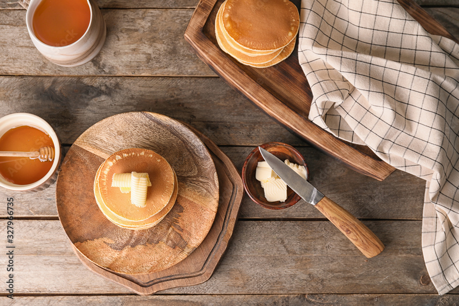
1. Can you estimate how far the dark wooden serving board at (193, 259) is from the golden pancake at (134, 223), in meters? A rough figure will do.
Estimated: 0.13 m.
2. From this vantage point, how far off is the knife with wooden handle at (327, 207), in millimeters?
It's 536 mm away.
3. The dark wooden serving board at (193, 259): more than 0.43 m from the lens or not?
yes
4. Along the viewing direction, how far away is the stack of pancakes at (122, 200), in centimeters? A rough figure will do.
That's 50 cm.
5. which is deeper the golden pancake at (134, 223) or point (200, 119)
That's point (200, 119).
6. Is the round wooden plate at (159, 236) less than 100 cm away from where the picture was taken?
yes
